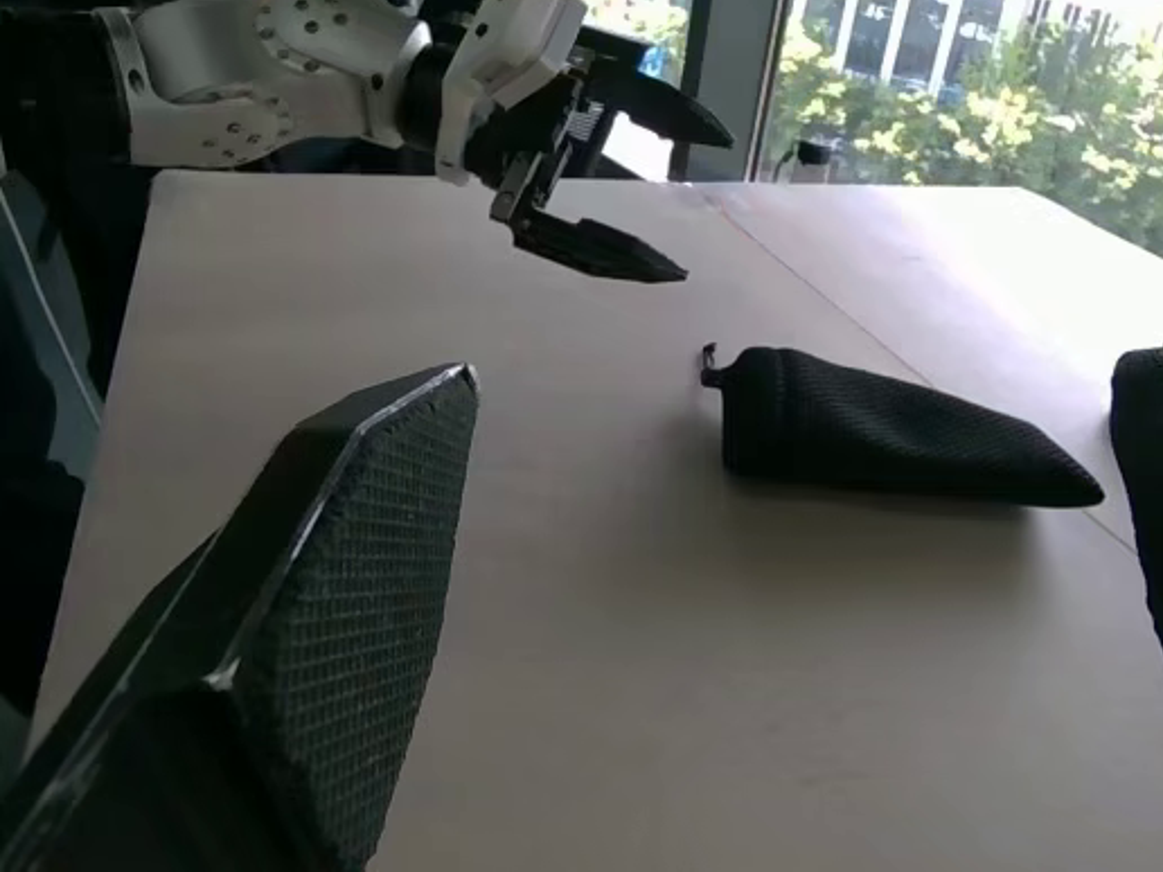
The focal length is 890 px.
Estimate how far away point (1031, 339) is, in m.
0.56
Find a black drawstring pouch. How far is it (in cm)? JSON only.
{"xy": [808, 420], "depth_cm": 36.9}
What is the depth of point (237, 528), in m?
0.07
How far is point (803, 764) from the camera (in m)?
0.25
